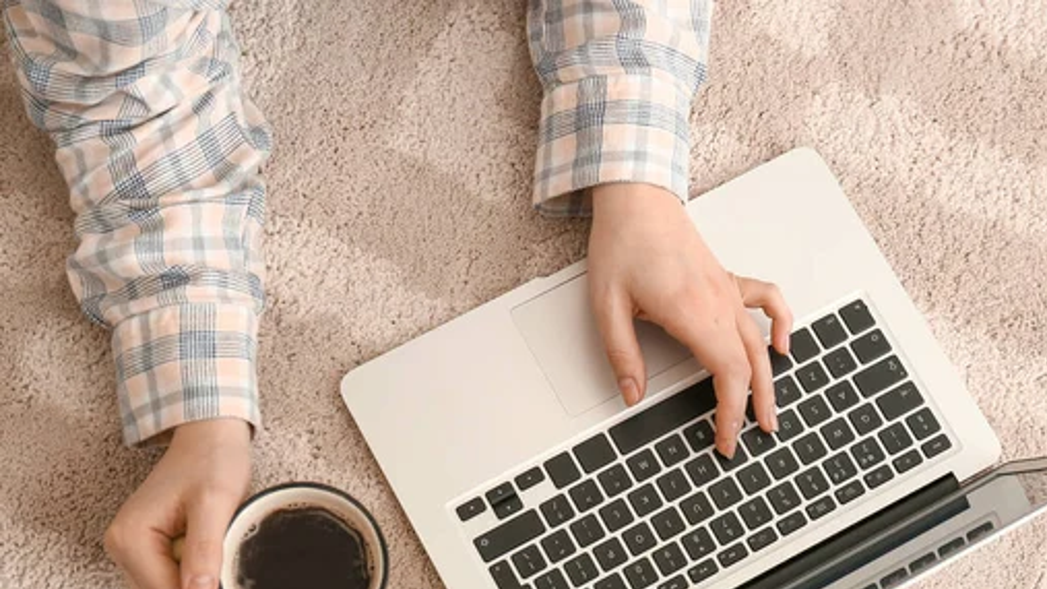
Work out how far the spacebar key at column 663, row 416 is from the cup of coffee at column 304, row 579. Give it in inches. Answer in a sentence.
The spacebar key at column 663, row 416 and the cup of coffee at column 304, row 579 sit about 8.9 inches from each other.
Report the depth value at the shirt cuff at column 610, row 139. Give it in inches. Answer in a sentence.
Along the camera's viewing axis, the shirt cuff at column 610, row 139 is 43.3 inches out.
